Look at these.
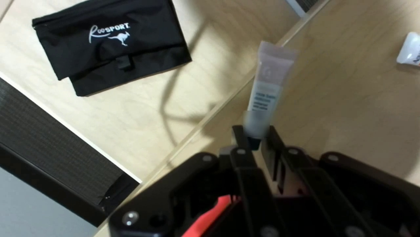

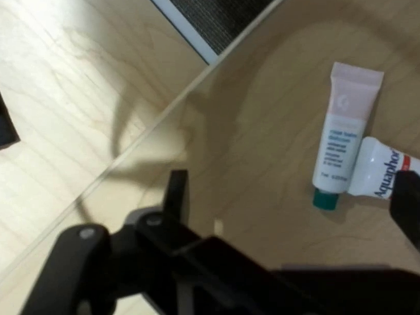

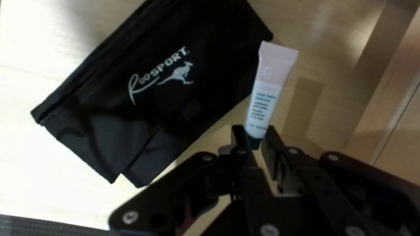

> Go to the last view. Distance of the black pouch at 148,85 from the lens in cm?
17.3cm
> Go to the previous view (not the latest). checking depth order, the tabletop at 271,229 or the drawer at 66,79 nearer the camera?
the tabletop
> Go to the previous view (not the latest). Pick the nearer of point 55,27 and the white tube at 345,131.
the white tube at 345,131
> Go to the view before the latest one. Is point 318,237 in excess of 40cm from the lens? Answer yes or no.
no
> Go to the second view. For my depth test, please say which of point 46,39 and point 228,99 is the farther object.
point 46,39
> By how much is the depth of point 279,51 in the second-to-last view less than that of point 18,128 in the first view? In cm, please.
94.2cm
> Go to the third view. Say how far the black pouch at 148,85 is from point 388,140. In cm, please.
16.6cm
